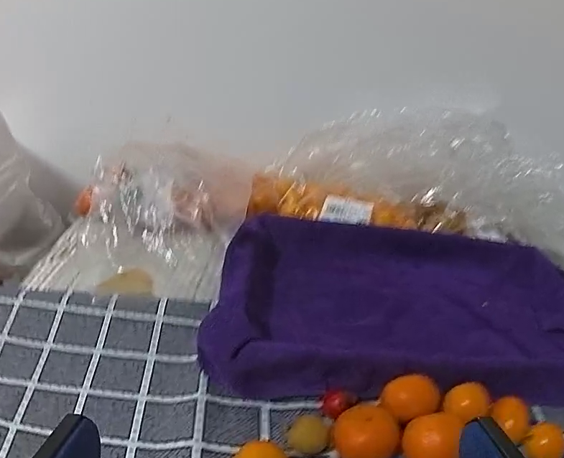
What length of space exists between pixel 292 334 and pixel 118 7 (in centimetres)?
48.2

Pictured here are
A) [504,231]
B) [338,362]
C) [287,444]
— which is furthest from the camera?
[504,231]

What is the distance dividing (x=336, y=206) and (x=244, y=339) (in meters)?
0.269

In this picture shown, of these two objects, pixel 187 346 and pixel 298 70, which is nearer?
pixel 187 346

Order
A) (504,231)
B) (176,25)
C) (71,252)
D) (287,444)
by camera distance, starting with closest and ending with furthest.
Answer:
1. (287,444)
2. (71,252)
3. (504,231)
4. (176,25)

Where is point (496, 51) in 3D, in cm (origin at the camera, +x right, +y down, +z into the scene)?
(28.3, -24.8, 51.1)

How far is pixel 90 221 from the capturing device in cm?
39.7

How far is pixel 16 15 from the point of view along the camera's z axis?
0.515m

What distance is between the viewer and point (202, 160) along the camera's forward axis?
48.2 centimetres

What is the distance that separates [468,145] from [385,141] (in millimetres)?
115

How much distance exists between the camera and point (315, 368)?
275 millimetres

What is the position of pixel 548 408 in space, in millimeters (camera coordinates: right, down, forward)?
(211, 132, 279)

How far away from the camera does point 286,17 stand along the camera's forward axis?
0.517 meters

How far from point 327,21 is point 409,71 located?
0.122 m

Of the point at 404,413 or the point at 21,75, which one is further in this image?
the point at 21,75

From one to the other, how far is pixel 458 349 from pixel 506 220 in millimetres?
228

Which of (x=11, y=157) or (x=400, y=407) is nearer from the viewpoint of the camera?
(x=400, y=407)

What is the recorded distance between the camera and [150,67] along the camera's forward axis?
1.809 feet

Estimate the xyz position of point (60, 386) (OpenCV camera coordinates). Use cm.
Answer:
(-15.6, 10.6, 26.8)

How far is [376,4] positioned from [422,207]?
0.266 m

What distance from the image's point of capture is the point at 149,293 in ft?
1.225

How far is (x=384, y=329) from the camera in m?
0.349

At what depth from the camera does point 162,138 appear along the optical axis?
591 millimetres
